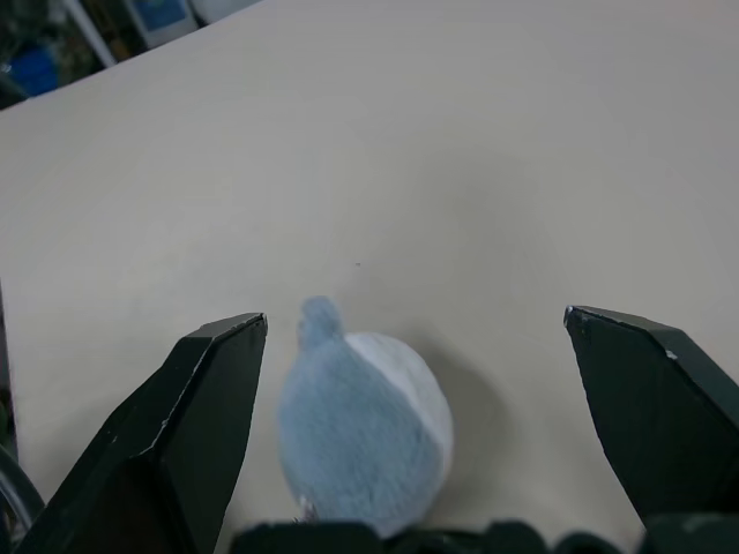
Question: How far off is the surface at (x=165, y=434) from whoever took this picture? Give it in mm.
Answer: ~61 mm

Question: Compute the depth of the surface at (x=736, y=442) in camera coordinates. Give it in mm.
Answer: ~62 mm

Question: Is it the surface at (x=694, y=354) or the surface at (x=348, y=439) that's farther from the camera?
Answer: The surface at (x=348, y=439)

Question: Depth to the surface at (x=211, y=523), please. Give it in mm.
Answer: ~71 mm

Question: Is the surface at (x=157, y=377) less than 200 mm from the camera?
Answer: Yes

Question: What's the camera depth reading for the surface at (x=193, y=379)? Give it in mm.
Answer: ~69 mm

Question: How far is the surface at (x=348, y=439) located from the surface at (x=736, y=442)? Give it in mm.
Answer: ~116 mm

